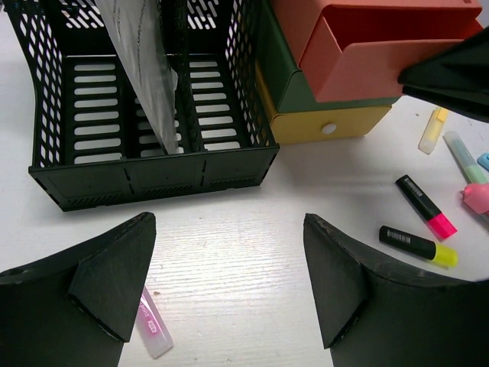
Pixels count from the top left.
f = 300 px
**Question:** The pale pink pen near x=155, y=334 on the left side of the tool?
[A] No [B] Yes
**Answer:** B

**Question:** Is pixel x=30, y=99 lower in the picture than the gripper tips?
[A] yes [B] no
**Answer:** B

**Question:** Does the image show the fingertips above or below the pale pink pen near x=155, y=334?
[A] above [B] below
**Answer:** A

